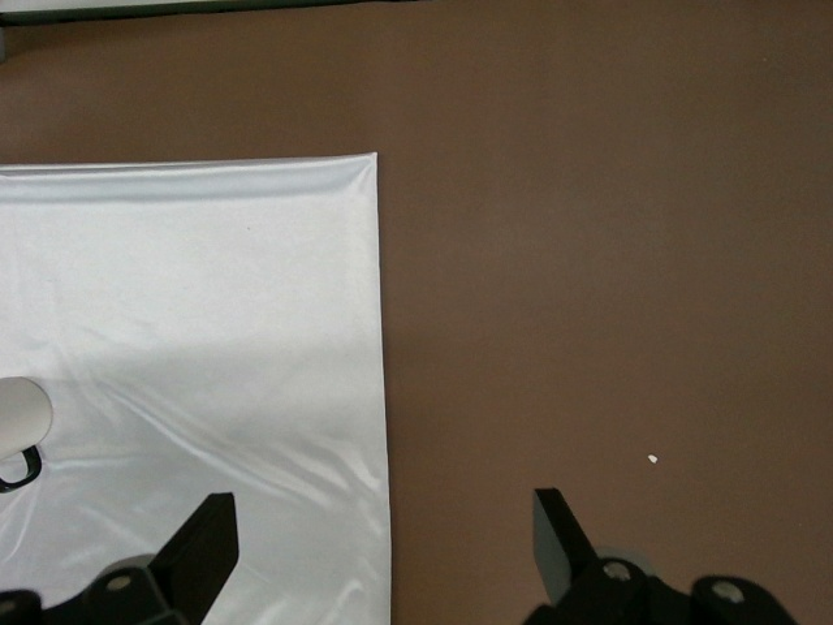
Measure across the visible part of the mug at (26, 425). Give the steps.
True size ~ 12.2 cm
Edge pixels: (26, 379), (26, 482)
Size in pixels = 482 - 379 = 103 px
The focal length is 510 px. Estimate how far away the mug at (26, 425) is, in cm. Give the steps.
Depth = focal length * true size / size in pixels = 510 * 12.2 / 103 = 60.4 cm
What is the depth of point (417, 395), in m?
0.570
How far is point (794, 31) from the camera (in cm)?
53.2
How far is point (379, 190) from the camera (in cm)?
56.0
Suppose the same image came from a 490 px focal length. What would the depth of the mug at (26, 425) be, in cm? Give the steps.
Depth = focal length * true size / size in pixels = 490 * 12.2 / 103 = 58.0 cm
